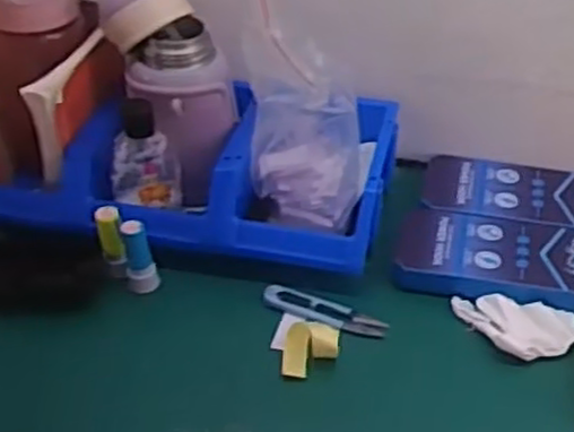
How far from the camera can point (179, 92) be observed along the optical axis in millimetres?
673

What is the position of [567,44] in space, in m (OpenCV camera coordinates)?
(0.240, -0.147, 0.679)

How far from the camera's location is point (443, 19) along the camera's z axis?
691mm

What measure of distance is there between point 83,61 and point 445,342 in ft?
1.226

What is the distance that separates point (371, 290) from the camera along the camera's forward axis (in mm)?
653

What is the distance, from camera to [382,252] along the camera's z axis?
0.674m

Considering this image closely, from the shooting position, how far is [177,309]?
2.199ft

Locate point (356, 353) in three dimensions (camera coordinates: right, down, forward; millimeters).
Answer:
(54, 106, 615)

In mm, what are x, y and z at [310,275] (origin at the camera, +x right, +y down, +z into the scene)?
(20, 49, 659)

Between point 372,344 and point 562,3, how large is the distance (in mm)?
323

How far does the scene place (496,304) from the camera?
637mm

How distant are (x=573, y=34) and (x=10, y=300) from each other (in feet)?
1.686

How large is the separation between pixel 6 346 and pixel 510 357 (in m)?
0.392

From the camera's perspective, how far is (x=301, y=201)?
693mm

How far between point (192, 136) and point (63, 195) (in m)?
0.117

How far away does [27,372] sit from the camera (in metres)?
0.640

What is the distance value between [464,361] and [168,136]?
0.303m

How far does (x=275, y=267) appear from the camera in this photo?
0.661 m
